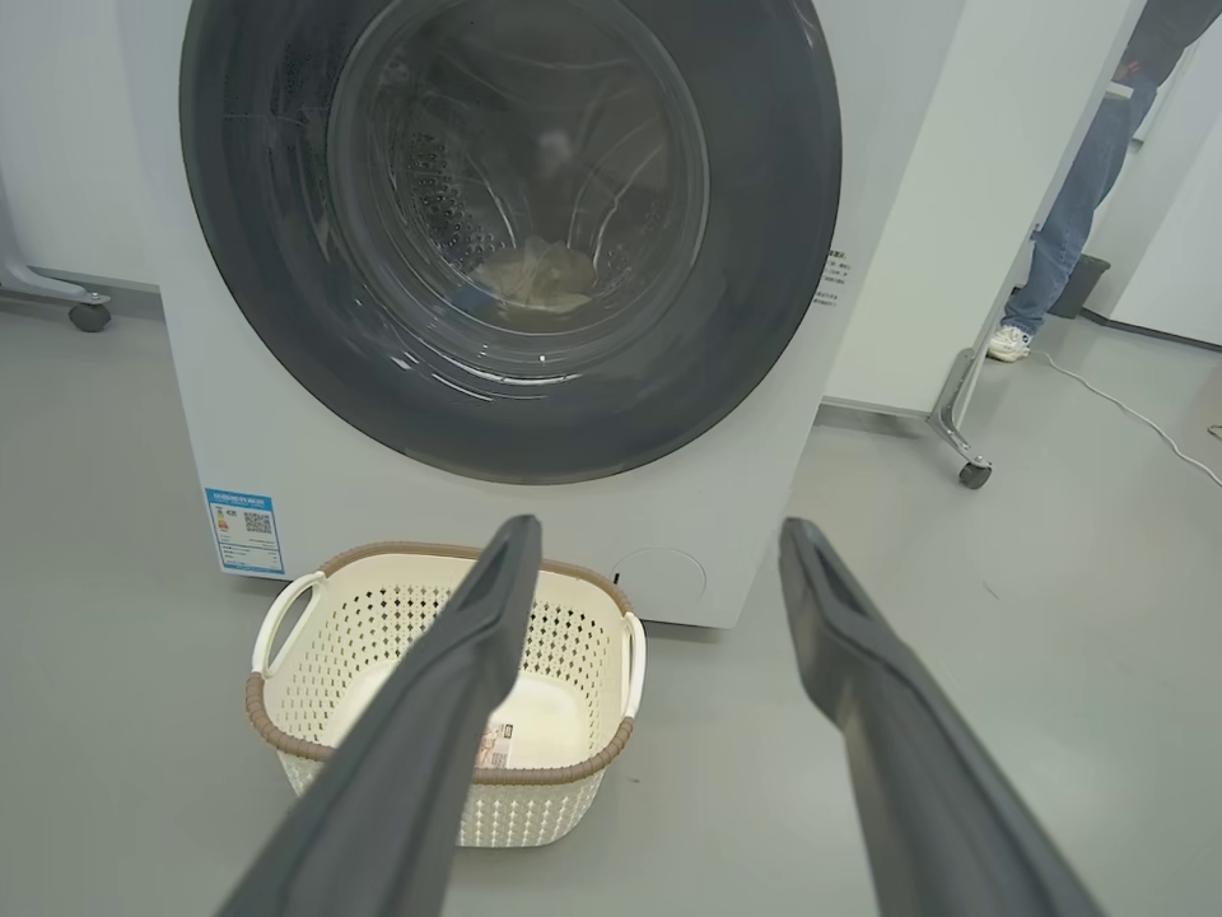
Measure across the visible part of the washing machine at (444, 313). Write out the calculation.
Real span ~ 59.1 cm
Edges: (166, 313), (848, 313)
Span in pixels = 848 - 166 = 682 px
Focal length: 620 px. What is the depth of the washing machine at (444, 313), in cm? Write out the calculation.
Distance = focal length * real span / span in pixels = 620 * 59.1 / 682 = 53.7 cm
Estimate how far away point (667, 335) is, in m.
0.546
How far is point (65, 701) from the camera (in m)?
0.546
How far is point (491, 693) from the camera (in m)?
0.083
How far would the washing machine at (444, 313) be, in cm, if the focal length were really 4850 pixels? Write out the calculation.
Distance = focal length * real span / span in pixels = 4850 * 59.1 / 682 = 420.3 cm
